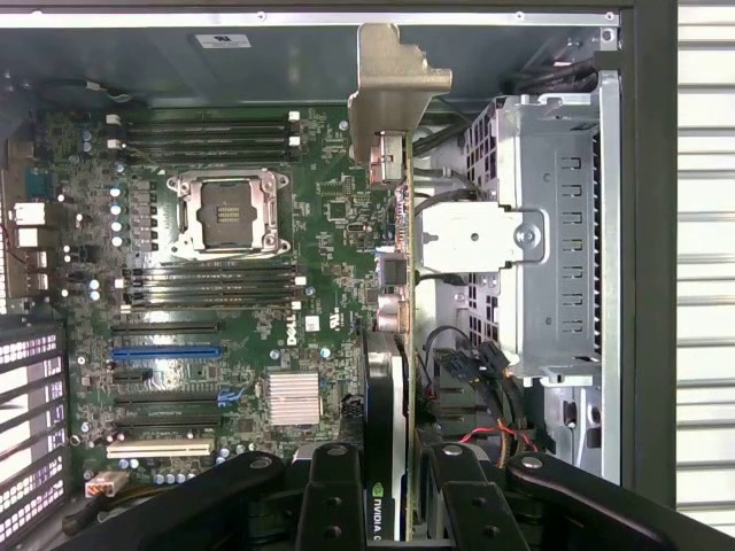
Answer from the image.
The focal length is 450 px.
Operator: Is the gap between the camera and pixel 208,294 smaller than 7 in?
Robot: No.
Operator: Judging from the image, how far is pixel 353,317 from pixel 681,341? Report lengths in inches. A rough figure will do. Tell me briefly.
Robot: They're about 12 in apart.
Operator: distance pixel 320,226 and pixel 208,294
Report lengths in inches. A rough figure will do. Tell me briefly.
Robot: Roughly 4 in in a straight line.
Operator: How far is it from pixel 332,347 over to pixel 71,408? Report lengths in inches. A rough figure will do. Tell me briefly.
Robot: About 9 in, straight-line.
Operator: the depth at pixel 71,408? Report lengths in inches. A rough figure will do. Tell me briefly.
Robot: Looks like 15 in.
Operator: How far into the scene is pixel 332,347, counting from the camera? Report lengths in inches. A rough figure will do. Tell me briefly.
Robot: Pixel 332,347 sits about 15 in away.
Operator: Depth to pixel 168,303, please. Report lengths in inches. A rough figure will do. Tell me briefly.
Robot: Around 15 in.
